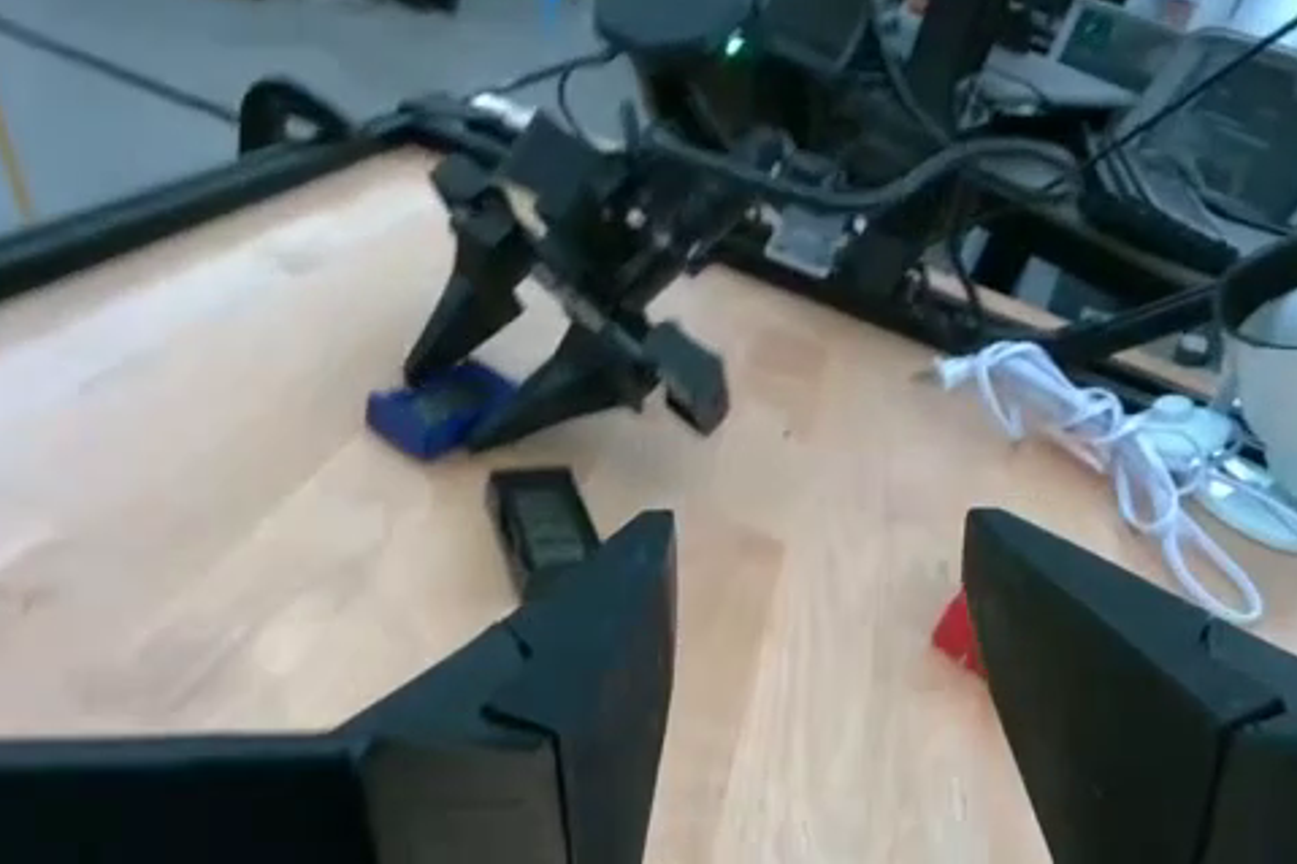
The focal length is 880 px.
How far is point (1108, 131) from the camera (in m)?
1.27
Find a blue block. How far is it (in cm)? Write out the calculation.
Location: (423, 415)
Edge pixels: (380, 434), (515, 388)
Apparent size = √((515 − 380)² + (434 − 388)²) = 143 px
Actual size ≈ 6.3 cm
Depth = focal length × actual size / apparent size = 880 × 6.3 / 143 = 38.8 cm
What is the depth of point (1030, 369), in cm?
55.9
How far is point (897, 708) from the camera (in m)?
0.34
